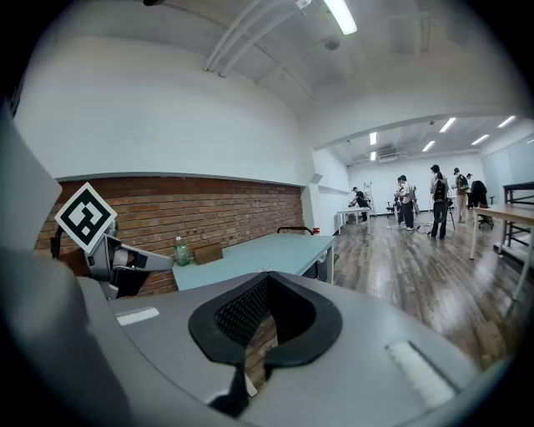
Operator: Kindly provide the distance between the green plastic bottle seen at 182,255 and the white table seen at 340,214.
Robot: Around 4697 mm, point to point.
